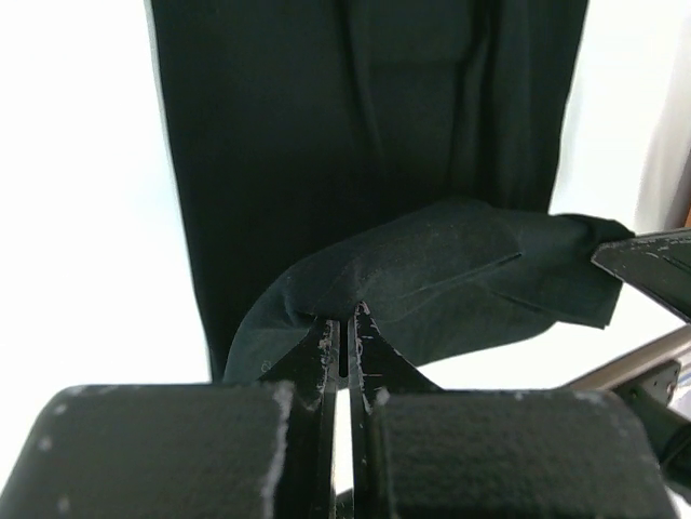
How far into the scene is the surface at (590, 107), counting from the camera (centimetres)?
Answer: It's about 31.9 cm away.
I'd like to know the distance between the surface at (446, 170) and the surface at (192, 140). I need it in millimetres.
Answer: The distance is about 156 mm.
